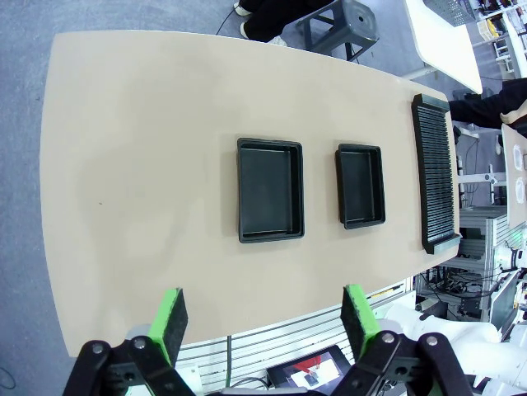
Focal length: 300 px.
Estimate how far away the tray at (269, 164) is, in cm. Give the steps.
Physical span ≈ 18.8 cm
Edge pixels: (270, 141), (271, 240)
Span in the image = √((271 − 270)² + (240 − 141)²) = 99 px
Depth = focal length × physical span ÷ span in the image = 300 × 18.8 ÷ 99 = 57.0 cm
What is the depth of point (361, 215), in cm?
69.6
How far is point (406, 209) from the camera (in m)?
0.776
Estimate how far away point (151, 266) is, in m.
0.484
